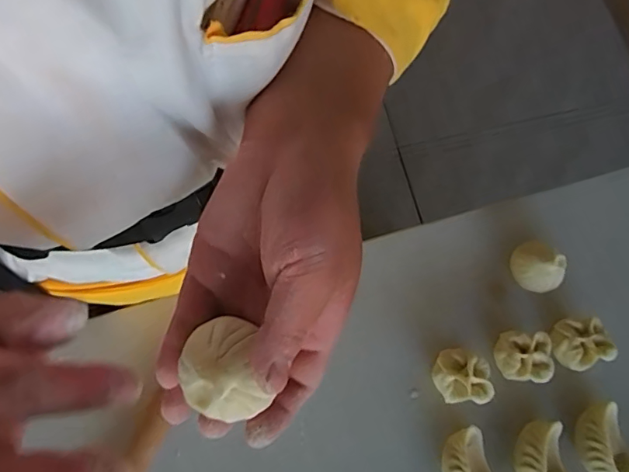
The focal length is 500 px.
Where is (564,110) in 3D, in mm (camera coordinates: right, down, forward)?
(771, -386, 1525)

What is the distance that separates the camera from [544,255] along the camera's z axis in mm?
462

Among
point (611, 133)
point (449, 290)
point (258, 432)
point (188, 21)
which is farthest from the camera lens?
point (611, 133)

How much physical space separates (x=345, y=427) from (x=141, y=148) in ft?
1.05

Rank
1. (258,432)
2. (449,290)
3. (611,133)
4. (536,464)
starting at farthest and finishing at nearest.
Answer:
(611,133) > (449,290) > (536,464) > (258,432)

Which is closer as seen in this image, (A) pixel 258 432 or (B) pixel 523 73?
(A) pixel 258 432

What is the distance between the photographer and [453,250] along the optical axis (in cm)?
49.1

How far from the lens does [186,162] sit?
10.34 inches

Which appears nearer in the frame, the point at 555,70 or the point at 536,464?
the point at 536,464

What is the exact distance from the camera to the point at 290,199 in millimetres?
212

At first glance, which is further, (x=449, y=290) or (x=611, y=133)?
(x=611, y=133)

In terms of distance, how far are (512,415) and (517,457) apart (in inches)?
1.46

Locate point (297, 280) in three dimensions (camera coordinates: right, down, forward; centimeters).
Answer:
(-0.7, 1.8, 20.5)

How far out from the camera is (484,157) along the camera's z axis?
154.0cm

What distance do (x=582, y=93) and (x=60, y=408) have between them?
168.2 centimetres

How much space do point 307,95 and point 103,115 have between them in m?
0.10

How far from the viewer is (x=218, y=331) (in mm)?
224

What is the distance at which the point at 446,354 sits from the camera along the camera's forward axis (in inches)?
17.41

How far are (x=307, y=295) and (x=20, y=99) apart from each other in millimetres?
140

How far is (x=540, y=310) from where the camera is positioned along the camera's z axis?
48.8 cm

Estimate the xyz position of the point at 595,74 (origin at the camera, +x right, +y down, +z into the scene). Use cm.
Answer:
(84.7, -48.7, 149.2)

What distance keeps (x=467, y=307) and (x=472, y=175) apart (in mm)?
1152

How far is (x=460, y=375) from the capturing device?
431 millimetres
